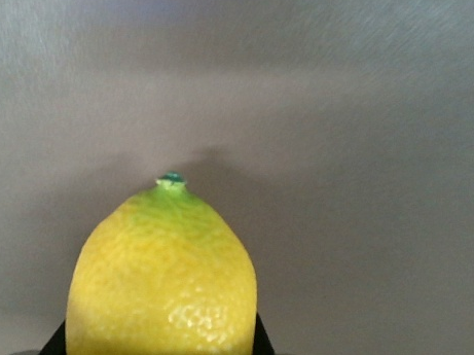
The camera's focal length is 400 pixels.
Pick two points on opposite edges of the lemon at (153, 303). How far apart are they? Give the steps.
True size ≈ 5.6 cm
Endpoints: (68, 303), (256, 303)
Apparent size = 256 - 68 = 188 px
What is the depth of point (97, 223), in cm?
16.1
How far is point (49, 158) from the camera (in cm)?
15.0
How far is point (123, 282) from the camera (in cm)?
10.7
